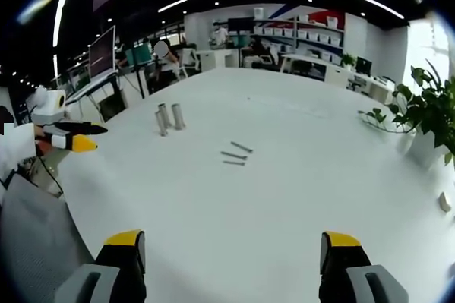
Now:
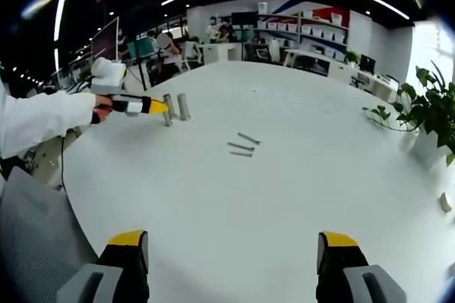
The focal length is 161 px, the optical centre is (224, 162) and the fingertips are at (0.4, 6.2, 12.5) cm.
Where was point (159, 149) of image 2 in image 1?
[154, 159]
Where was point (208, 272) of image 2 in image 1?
[204, 276]
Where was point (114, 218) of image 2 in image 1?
[112, 223]
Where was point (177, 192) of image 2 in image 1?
[172, 200]
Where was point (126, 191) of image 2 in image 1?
[123, 198]
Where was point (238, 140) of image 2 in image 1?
[232, 149]
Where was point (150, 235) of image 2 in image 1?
[147, 235]
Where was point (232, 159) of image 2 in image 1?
[226, 167]
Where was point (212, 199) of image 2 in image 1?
[206, 207]
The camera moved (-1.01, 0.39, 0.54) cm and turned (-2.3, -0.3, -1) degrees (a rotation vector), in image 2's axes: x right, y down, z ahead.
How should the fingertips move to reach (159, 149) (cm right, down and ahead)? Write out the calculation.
Same point in image 1: (154, 159)
Lens distortion: small
Corrected for the turn = (154, 159) rotated by (2.3, 0.3, 1) degrees = (155, 151)
Disparity in x = 155 - 159 = -4 px, too small to triangulate
Depth: about 30.3 cm
Right of the camera: about -13.1 cm
Down from the camera: about -2.5 cm
Offset = (right, down, depth) - fingertips = (-13.1, -2.5, 30.3) - (0.4, 6.2, 12.5) = (-13.5, -8.7, 17.8) cm
Between the fingers? no
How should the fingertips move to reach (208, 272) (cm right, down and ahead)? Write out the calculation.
Same point in image 1: (204, 276)
Lens distortion: too large to triangulate
Depth: about 14.7 cm
Right of the camera: about -1.8 cm
Down from the camera: about 12.1 cm
Offset = (right, down, depth) - fingertips = (-1.8, 12.1, 14.7) - (0.4, 6.2, 12.5) = (-2.2, 5.9, 2.2) cm
Between the fingers? no
